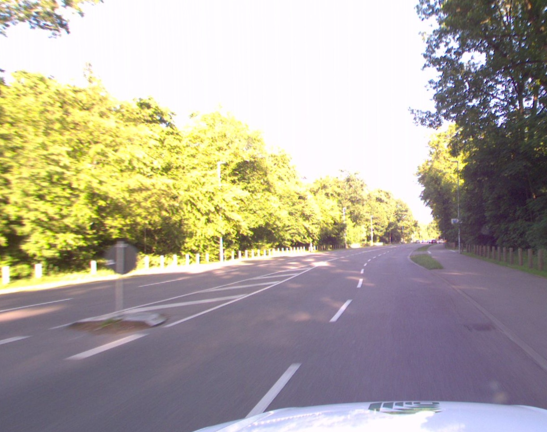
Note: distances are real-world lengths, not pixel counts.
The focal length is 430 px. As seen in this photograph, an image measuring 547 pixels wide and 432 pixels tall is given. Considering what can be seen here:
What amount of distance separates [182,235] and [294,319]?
29.0m

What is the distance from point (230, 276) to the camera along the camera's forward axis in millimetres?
19736

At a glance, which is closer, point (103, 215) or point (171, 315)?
point (171, 315)

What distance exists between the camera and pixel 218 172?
134 feet

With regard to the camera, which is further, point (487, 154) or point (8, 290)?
point (487, 154)

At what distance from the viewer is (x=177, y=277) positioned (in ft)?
66.7

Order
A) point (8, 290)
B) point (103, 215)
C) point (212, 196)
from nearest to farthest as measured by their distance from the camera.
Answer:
point (8, 290) → point (103, 215) → point (212, 196)

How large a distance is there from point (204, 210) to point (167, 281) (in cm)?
1915

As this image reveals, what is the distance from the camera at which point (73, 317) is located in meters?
10.5

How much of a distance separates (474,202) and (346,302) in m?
26.7

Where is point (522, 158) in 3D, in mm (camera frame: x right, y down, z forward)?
(13578, -3207, 21344)

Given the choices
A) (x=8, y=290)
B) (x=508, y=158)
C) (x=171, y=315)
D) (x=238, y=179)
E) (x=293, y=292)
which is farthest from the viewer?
(x=238, y=179)

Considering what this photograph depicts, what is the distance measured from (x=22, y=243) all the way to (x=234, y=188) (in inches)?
828

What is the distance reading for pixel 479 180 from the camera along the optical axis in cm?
2430

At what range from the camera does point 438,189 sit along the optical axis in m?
56.9

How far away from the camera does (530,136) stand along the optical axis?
15.5m

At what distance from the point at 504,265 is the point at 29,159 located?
906 inches

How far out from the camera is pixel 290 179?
239 ft

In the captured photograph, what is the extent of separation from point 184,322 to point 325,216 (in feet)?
216

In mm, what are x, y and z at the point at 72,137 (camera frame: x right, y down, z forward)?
(-9954, -3986, 27220)

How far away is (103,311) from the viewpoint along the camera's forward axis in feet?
36.5

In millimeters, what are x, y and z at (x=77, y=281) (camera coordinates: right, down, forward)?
(-7612, 2764, 20890)

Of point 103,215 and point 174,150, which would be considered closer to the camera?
point 103,215
